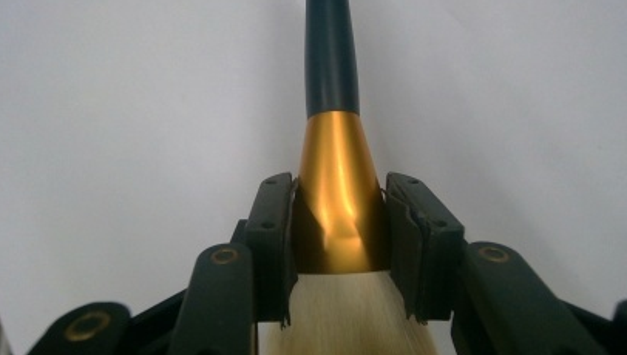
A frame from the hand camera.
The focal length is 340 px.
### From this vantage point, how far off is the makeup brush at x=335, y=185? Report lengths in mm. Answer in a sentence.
From where the picture was taken, the makeup brush at x=335, y=185 is about 93 mm away.

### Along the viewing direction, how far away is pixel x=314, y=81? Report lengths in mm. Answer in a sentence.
Pixel x=314, y=81 sits 105 mm from the camera.

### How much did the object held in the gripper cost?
I can't tell its price from the photo.

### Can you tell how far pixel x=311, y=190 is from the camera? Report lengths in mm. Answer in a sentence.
The distance between the lens and pixel x=311, y=190 is 94 mm.

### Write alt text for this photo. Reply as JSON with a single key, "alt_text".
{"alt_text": "A black robotic gripper holding a brush with a dark handle, a gold ferrule and pale bristles against a plain light background."}

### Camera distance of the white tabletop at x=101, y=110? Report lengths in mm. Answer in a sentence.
The white tabletop at x=101, y=110 is at a depth of 162 mm.

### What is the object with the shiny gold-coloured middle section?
It is a brush, which looks like a makeup brush.

